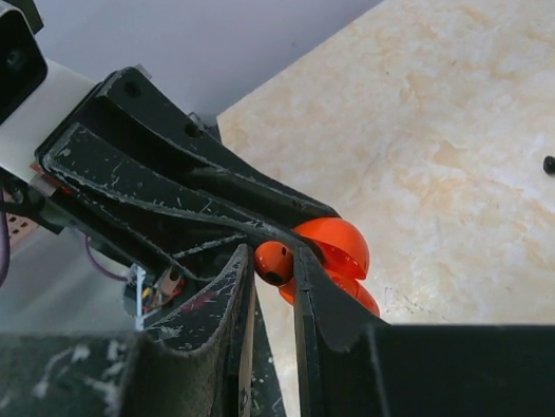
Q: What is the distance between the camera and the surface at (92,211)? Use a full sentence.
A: Looking through the camera, the surface at (92,211) is about 19.9 centimeters away.
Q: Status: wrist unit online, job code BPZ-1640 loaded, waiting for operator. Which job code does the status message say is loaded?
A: BPZ-1640
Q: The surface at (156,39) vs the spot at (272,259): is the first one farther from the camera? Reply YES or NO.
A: YES.
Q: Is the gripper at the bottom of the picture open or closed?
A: It looks closed, with its jaws nearly together around a small orange piece.
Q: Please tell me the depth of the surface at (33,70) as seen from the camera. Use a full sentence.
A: The surface at (33,70) appears at a camera distance of 17.7 centimeters.
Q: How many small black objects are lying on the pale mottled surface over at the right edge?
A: There is one small black object there.
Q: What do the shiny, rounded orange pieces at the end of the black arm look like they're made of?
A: They look like they are made of smooth plastic.
